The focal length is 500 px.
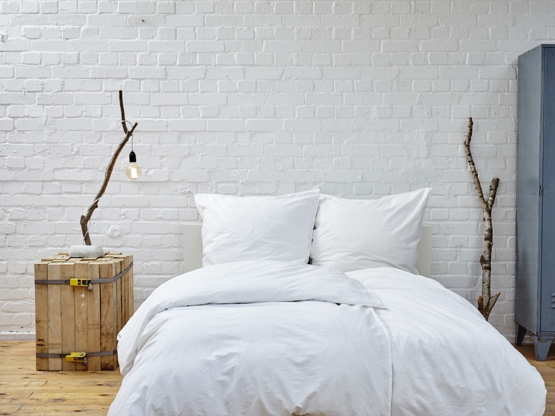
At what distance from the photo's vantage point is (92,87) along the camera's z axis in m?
3.12

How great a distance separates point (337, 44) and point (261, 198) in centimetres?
109

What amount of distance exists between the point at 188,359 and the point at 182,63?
210 centimetres

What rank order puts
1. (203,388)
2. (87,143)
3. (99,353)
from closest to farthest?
1. (203,388)
2. (99,353)
3. (87,143)

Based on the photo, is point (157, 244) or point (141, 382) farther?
point (157, 244)

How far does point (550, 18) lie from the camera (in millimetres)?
3128

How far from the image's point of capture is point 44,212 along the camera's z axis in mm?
3145

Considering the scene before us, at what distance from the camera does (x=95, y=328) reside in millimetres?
2629

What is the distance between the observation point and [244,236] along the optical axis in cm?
267

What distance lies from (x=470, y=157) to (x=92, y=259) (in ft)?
7.53

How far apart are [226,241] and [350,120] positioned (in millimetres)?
1122

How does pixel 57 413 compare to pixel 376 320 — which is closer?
pixel 376 320

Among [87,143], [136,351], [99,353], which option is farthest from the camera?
[87,143]

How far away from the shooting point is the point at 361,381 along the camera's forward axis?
152 cm

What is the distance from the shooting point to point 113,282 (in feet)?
8.69

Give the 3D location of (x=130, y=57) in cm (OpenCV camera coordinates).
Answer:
(-91, -93, 311)

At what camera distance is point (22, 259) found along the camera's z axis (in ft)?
10.4

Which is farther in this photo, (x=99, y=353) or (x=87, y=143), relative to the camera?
(x=87, y=143)

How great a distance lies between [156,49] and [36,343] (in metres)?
1.83

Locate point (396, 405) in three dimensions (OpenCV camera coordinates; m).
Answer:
(0.36, 0.60, 1.53)

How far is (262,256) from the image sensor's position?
8.60 ft

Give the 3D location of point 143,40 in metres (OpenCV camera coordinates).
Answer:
(-0.82, -1.03, 3.10)

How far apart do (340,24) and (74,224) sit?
2.07 metres
